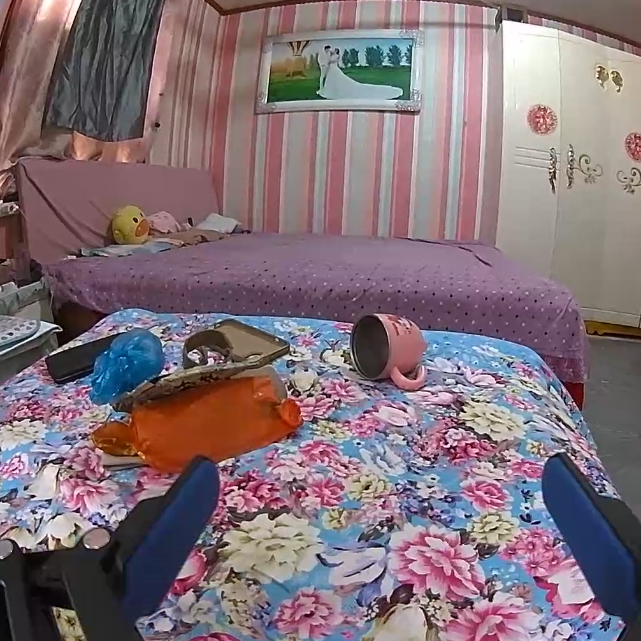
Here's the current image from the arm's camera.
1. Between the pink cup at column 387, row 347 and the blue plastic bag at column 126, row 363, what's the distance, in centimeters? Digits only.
27.3
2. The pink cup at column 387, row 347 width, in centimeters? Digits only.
9.1
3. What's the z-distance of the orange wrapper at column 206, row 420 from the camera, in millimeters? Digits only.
293
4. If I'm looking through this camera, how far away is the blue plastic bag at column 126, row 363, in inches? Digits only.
10.9
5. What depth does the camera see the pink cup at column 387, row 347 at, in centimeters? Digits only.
44.0
